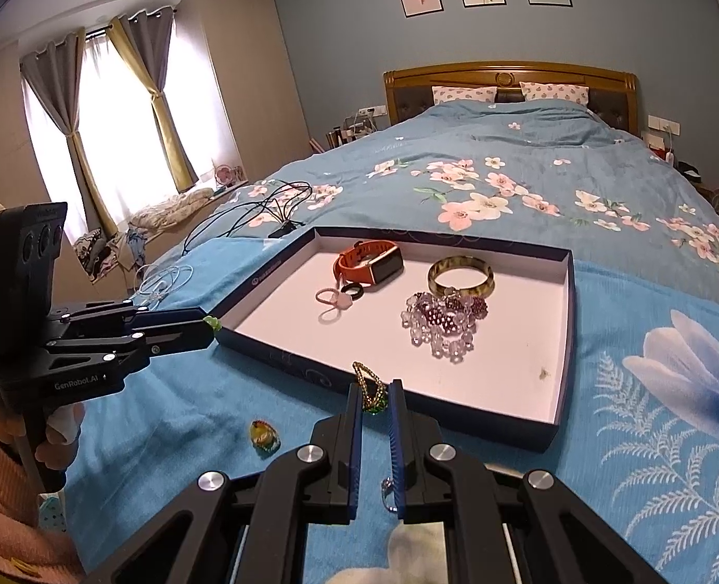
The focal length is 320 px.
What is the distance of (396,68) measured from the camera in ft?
6.60

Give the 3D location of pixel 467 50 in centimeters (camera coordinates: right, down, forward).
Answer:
(71.6, -168.9, 164.9)

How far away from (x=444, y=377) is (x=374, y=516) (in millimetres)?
104

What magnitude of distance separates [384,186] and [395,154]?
1.215 ft

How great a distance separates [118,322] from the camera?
0.593 ft

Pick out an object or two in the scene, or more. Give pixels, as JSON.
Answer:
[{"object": "yellow-red ring", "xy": [265, 436]}]

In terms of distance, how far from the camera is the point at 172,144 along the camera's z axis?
6.691ft

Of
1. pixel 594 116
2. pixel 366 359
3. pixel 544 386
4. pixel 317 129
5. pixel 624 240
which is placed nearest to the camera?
pixel 544 386

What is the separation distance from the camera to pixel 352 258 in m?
0.35

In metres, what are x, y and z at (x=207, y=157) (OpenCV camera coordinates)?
(-1.328, -1.195, 2.401)

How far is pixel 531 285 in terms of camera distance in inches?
10.35

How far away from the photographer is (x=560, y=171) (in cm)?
77.4

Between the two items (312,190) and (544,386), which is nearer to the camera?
(544,386)

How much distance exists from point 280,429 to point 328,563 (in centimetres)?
10.0

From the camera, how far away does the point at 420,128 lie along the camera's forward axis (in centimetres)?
153.2

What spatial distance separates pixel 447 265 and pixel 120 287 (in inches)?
84.94

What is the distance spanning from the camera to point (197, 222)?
209.6 cm

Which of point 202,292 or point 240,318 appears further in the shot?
point 202,292
